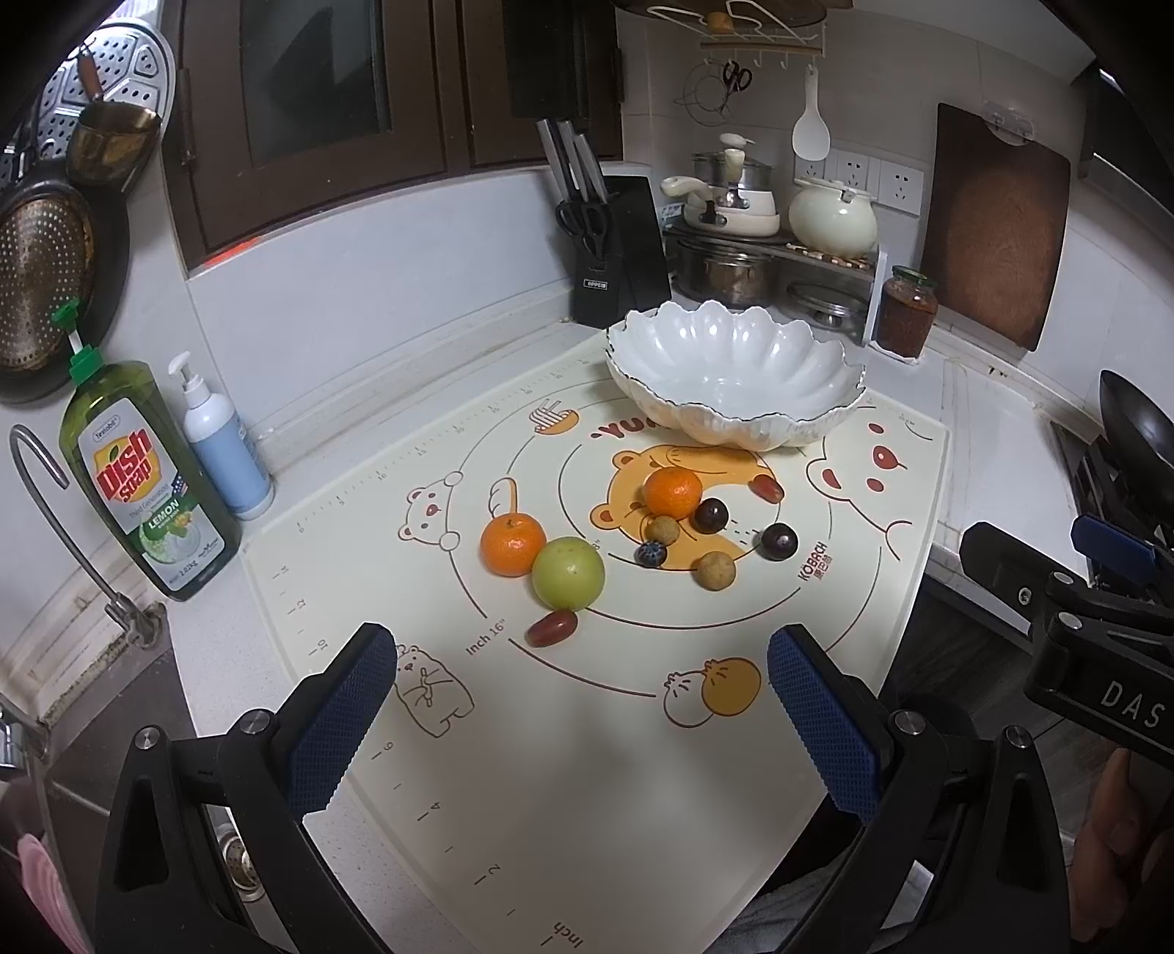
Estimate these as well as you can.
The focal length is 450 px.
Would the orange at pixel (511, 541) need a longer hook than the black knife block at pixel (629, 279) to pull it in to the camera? No.
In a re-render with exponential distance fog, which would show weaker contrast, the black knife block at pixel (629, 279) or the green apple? The black knife block.
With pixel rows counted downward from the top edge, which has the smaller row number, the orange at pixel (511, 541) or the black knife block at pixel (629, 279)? The black knife block.
